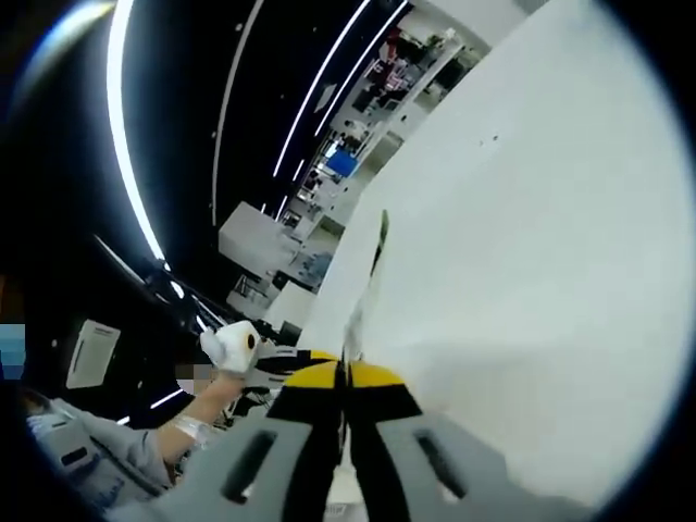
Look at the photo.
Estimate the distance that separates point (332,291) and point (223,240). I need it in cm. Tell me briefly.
~459.0 centimetres

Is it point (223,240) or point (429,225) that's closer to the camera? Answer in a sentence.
The closer one is point (429,225).

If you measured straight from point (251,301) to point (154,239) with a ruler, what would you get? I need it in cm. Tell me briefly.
Around 293.5 centimetres.

